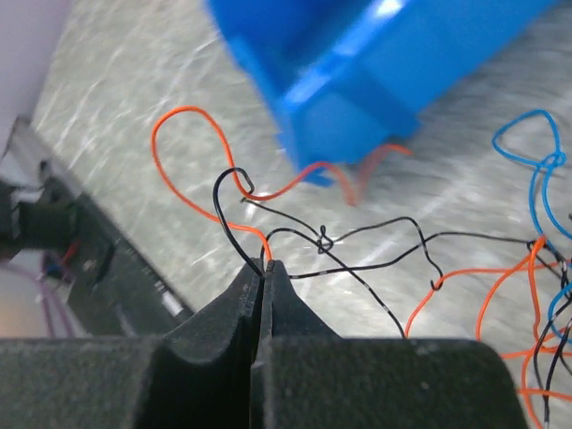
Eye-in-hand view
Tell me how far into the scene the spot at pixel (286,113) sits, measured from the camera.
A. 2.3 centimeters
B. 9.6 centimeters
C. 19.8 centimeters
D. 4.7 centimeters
C.

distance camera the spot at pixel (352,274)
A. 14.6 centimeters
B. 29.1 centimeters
B.

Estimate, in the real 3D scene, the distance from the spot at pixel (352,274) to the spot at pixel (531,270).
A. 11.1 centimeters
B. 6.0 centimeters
A.

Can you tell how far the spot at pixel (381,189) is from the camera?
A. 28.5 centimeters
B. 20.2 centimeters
A.

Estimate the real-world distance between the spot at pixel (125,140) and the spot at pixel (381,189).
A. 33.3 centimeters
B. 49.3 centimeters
A.

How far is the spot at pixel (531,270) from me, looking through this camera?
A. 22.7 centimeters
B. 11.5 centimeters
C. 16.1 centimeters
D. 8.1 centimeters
A.

